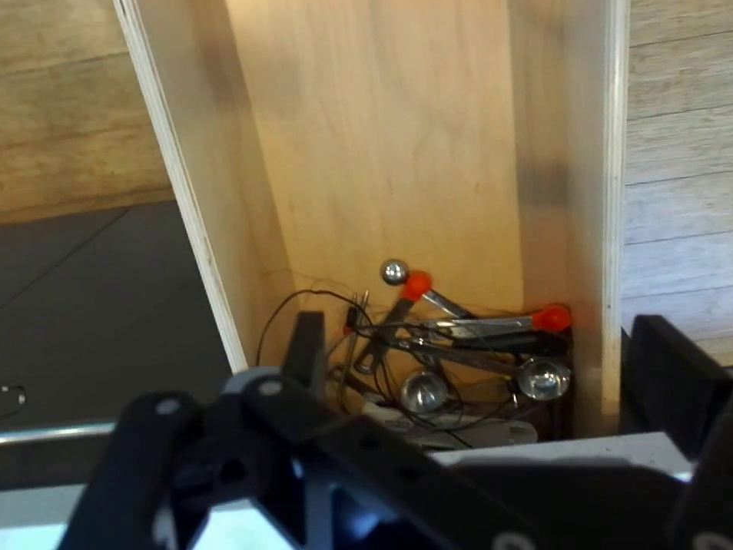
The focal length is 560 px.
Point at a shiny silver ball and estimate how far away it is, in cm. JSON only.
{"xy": [422, 389], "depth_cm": 46.9}
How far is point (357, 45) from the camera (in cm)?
38.2
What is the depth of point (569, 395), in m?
0.470
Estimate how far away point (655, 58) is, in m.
1.069
